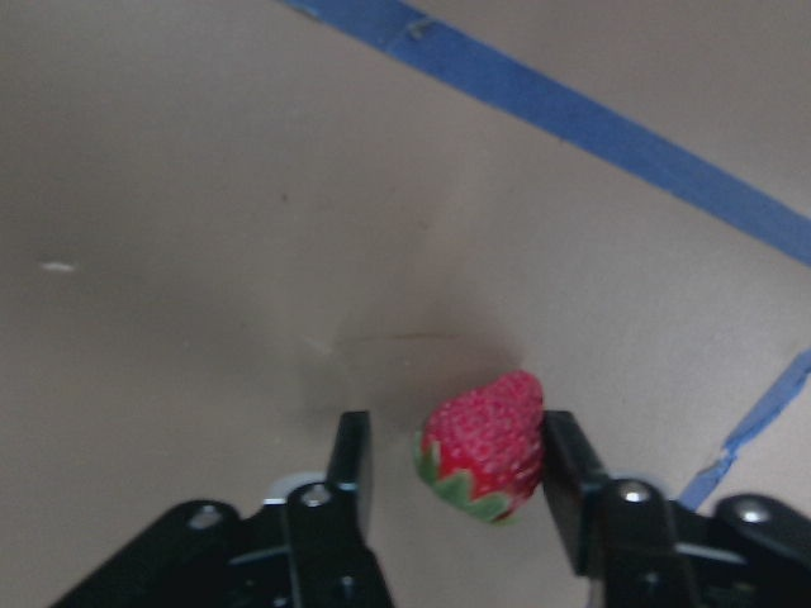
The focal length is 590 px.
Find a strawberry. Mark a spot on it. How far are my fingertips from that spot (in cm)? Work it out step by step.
Where the fingertips would meet: at (458, 446), depth ≈ 15.9 cm
Strawberry: at (477, 449), depth ≈ 13.9 cm
Ahead = object depth − fingertip depth = 13.9 − 15.9 = -2.0 cm
Right of the fingertips ≈ 0.3 cm
Down from the fingertips ≈ -0.4 cm
Distance = √(ahead² + right² + down²) = √((-2.0)² + 0.3² + (-0.4)²) = 2.1 cm
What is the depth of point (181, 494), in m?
0.16
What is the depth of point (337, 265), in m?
0.14
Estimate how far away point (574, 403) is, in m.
0.17
